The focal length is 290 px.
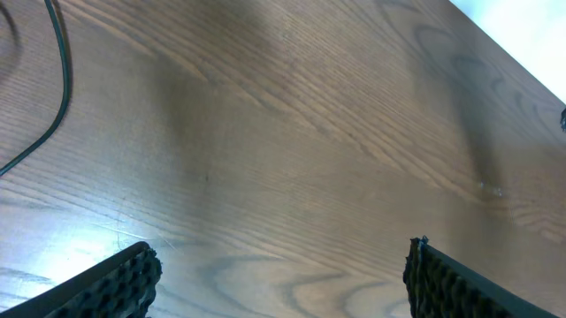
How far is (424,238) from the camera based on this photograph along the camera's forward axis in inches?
19.56

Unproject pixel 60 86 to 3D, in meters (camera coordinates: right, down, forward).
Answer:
(-0.222, -0.073, 0.281)

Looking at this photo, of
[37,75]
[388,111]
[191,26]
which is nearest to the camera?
[37,75]

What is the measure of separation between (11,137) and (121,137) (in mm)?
89

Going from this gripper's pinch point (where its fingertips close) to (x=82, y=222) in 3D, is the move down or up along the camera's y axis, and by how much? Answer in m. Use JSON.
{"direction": "down", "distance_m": 0.030}

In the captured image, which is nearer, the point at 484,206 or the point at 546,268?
the point at 484,206

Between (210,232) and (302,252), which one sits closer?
(210,232)

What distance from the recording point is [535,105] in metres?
0.673

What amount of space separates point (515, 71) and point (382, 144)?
436 mm

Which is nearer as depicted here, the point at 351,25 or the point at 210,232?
the point at 210,232

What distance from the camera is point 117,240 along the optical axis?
0.300 metres

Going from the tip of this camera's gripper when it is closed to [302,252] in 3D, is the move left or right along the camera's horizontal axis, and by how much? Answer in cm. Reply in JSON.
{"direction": "right", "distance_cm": 2.4}

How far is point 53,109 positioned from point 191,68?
14.3 cm

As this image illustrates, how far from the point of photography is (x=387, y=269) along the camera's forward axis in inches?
18.21

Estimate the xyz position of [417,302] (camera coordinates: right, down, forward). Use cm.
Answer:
(4.2, 4.6, 9.1)

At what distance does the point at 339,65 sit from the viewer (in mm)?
427

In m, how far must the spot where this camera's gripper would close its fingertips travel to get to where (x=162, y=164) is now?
0.265

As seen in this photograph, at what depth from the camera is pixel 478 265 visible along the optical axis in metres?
0.566

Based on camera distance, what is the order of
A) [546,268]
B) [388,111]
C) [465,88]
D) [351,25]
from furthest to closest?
[546,268] → [465,88] → [388,111] → [351,25]

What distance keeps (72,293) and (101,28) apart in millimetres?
323

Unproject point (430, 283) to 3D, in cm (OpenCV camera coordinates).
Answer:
(4.3, 3.7, 8.4)

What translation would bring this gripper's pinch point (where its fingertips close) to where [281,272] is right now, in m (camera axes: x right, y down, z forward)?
(-0.004, 0.117, 0.287)

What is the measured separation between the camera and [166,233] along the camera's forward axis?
0.321 meters

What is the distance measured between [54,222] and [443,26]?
658 millimetres

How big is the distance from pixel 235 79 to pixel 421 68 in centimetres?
34.2

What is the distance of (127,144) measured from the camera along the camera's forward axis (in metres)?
0.306

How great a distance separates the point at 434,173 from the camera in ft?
1.689
